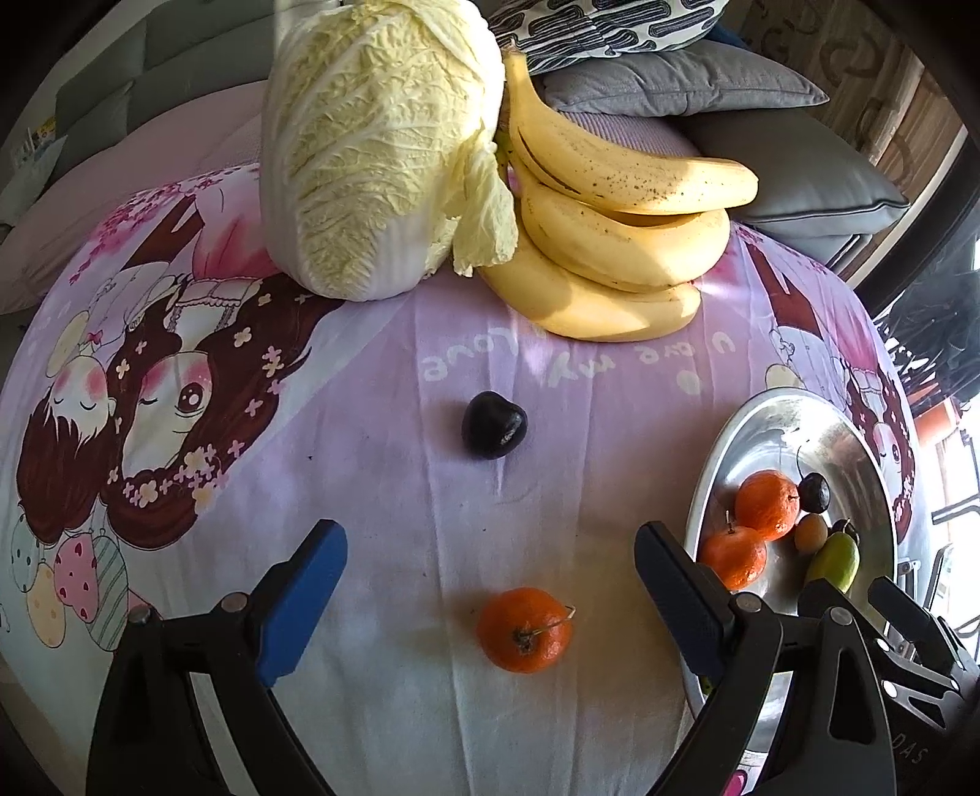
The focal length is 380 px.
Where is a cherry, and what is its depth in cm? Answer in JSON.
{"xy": [493, 424], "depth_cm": 16.5}
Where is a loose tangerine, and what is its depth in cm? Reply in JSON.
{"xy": [524, 629], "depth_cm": 12.5}
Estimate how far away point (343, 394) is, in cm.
18.2
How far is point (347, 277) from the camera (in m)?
0.167
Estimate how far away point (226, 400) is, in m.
0.173
